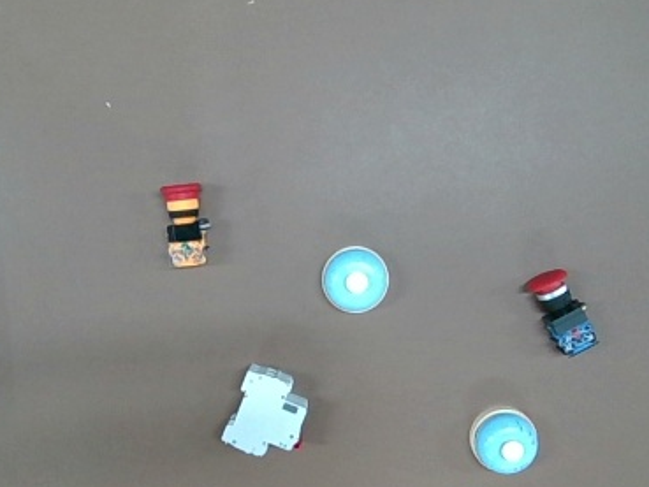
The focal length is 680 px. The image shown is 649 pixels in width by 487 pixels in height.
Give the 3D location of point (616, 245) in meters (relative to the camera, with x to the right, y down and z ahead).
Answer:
(0.282, 0.002, 0.660)

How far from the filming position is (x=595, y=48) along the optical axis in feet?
2.15

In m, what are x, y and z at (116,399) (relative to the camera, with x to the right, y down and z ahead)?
(-0.208, 0.157, 0.669)

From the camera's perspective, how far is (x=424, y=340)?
0.67 metres

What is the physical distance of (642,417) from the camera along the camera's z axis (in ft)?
2.18

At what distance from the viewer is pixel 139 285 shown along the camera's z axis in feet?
2.18

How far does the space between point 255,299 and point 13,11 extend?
0.36 m

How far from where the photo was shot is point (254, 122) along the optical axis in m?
0.66

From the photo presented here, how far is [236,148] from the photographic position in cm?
66.0

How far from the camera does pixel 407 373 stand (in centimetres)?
66.7

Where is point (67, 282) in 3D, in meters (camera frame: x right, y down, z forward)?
(-0.253, 0.039, 0.666)

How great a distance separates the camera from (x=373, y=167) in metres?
0.66

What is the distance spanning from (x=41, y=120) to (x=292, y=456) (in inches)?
16.16

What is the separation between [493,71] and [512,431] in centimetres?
34.2

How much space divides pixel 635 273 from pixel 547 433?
0.18 meters

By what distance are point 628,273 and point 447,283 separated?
176mm

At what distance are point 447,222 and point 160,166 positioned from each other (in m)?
0.28

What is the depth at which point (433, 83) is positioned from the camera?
0.66 metres
